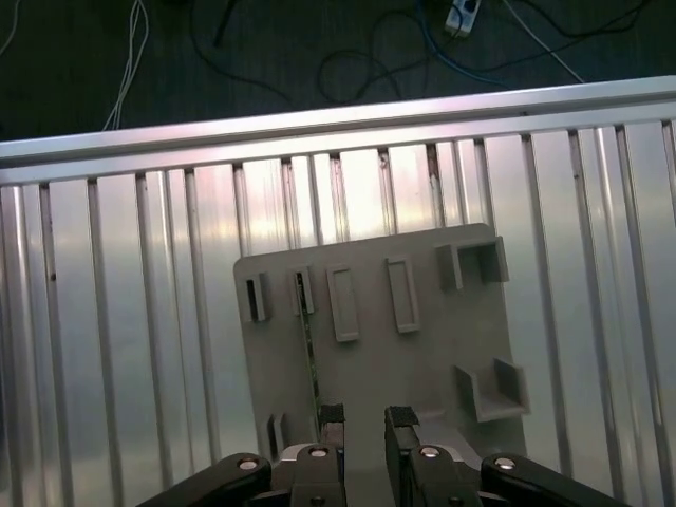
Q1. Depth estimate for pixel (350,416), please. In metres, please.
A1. 0.324 metres

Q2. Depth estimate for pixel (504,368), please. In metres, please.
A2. 0.311 metres

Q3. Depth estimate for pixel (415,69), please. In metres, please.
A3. 1.190 metres

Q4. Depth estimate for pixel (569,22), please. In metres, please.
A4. 1.207 metres

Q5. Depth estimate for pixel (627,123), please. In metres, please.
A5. 0.344 metres

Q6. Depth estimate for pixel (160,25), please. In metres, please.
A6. 1.192 metres

